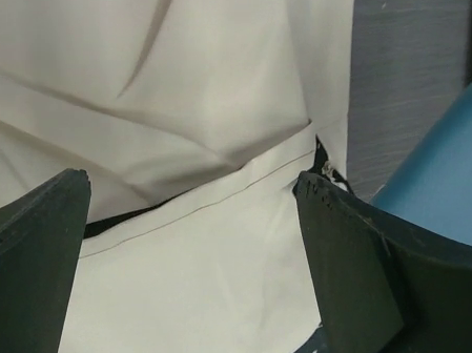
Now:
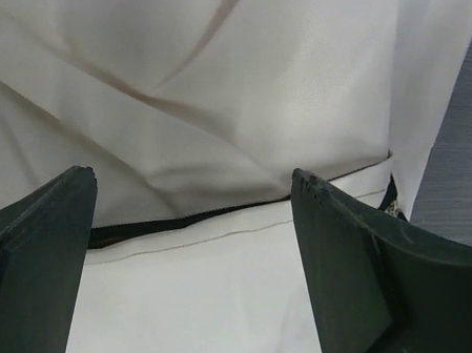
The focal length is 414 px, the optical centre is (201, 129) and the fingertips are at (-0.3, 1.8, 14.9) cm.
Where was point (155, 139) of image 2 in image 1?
[121, 142]
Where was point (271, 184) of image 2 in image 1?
[222, 163]
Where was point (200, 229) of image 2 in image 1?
[171, 209]
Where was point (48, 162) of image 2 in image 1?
[40, 177]
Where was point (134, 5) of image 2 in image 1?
[83, 41]
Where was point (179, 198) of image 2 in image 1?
[149, 188]
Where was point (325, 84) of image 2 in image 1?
[244, 76]
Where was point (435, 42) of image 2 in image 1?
[324, 28]
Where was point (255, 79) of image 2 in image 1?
[190, 81]
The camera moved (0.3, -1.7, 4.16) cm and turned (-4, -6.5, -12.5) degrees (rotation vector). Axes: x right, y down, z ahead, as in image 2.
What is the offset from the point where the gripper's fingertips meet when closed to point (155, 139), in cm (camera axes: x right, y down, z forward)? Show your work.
Same point in image 1: (121, 142)
Lens distortion: small
Without the rotation = (121, 142) rotated by (4, 6.5, 12.5) degrees = (171, 101)
Disparity in y = 101 - 139 = -38 px
Pixels from centre = 101 - 129 = -28 px
Depth = (focal length · move down - pixels from centre · move ahead) / disparity = (414 · (-1.7) - (-28) · 4.16) / (-38) = (-703.8 - (-116.48)) / (-38) = -587.32 / (-38) = 15.5 cm
Right of the camera = (x - centre x) · depth / focal length = (155 - 201) · 15.5 / 414 = -1.7 cm
Down from the camera = (y - centre y) · depth / focal length = (139 - 129) · 15.5 / 414 = 0.4 cm
From the fingertips = (right, down, depth) - fingertips = (-1.7, 0.4, 15.5) - (-0.3, 1.8, 14.9) = (-1.4, -1.4, 0.6) cm
Would the fingertips close on that exact spot? maybe
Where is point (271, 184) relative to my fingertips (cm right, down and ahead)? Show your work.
Same point in image 1: (222, 163)
Lens distortion: small
Without the rotation = (222, 163) rotated by (4, 6.5, 12.5) degrees = (264, 143)
Disparity in y = 143 - 184 = -41 px
Pixels from centre = 143 - 129 = 14 px
Depth = (focal length · move down - pixels from centre · move ahead) / disparity = (414 · (-1.7) - 14 · 4.16) / (-41) = (-703.8 - 58.24) / (-41) = -762.04 / (-41) = 18.6 cm
Right of the camera = (x - centre x) · depth / focal length = (271 - 201) · 18.6 / 414 = 3.1 cm
Down from the camera = (y - centre y) · depth / focal length = (184 - 129) · 18.6 / 414 = 2.5 cm
From the fingertips = (right, down, depth) - fingertips = (3.1, 2.5, 18.6) - (-0.3, 1.8, 14.9) = (3.4, 0.7, 3.7) cm
Would the fingertips close on that exact spot? no
